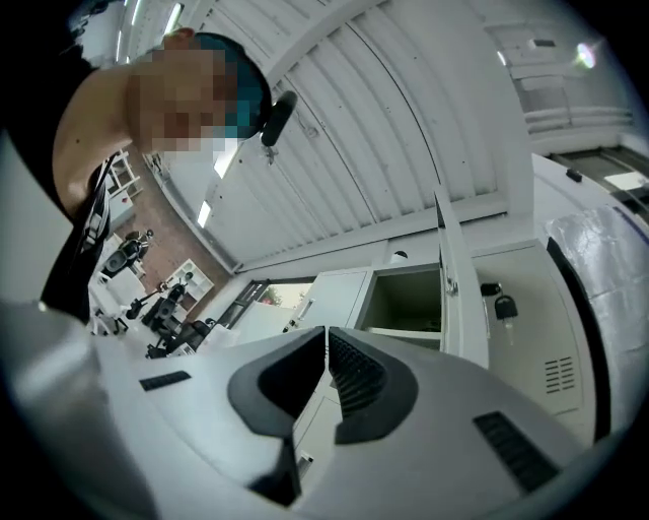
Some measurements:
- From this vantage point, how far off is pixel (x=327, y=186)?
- Looks like 1653 millimeters.
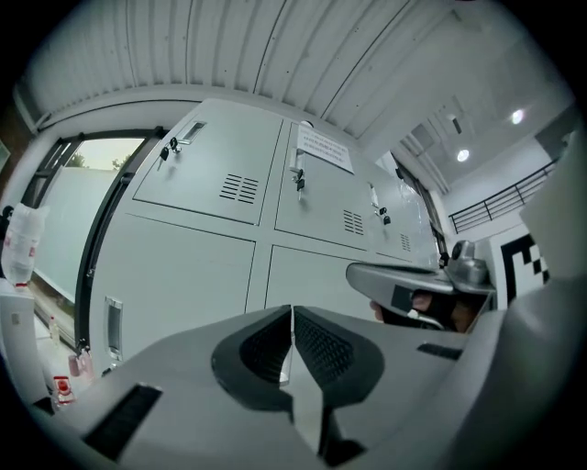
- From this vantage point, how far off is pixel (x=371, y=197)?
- Looks like 436 millimeters.
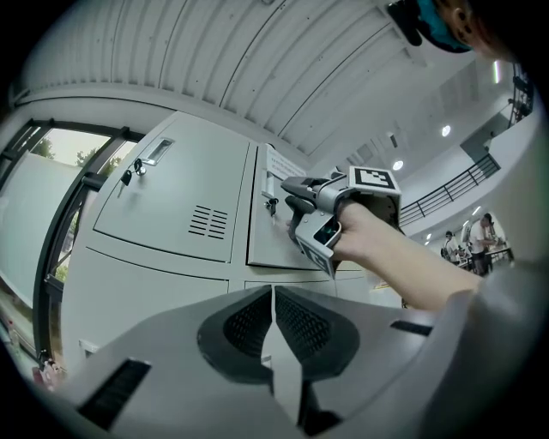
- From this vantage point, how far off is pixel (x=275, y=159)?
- Looks like 473 millimeters.
